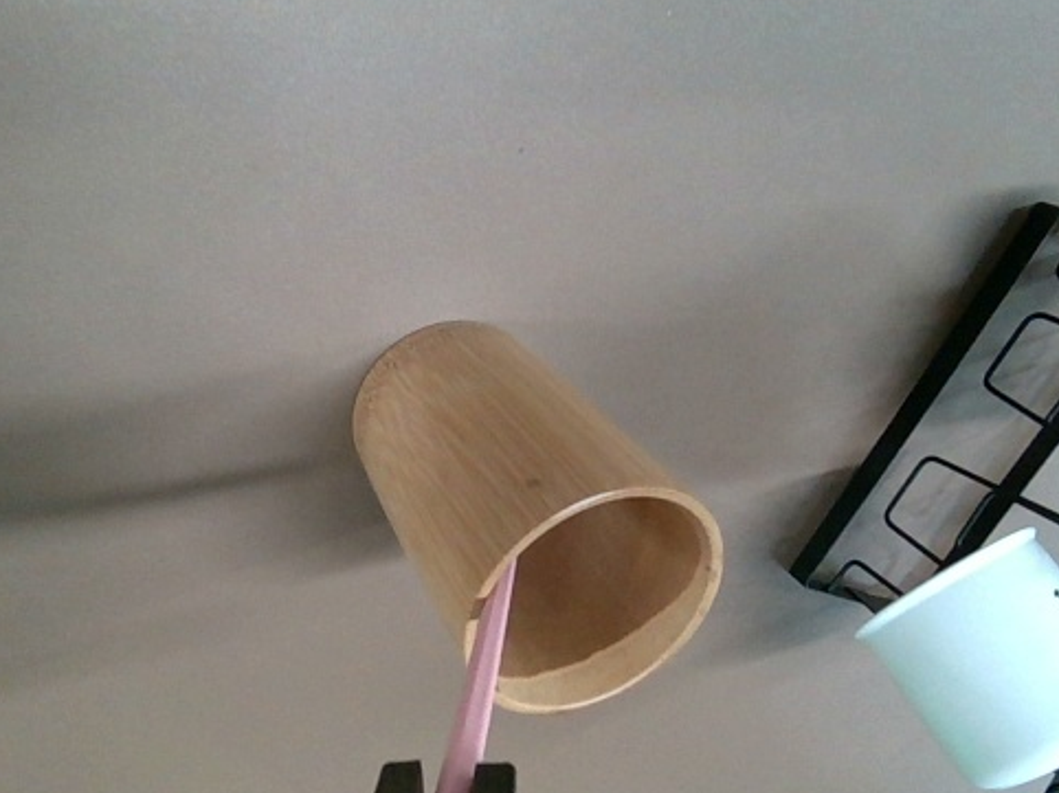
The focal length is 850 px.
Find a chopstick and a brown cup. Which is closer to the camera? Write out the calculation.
Chopstick: at (475, 715), depth ≈ 17.3 cm
Brown cup: at (534, 517), depth ≈ 22.6 cm
Compare the depths: 17.3 < 22.6
Closer: chopstick
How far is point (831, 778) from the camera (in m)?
0.639
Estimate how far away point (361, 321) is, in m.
0.306
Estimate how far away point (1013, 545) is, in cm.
36.6
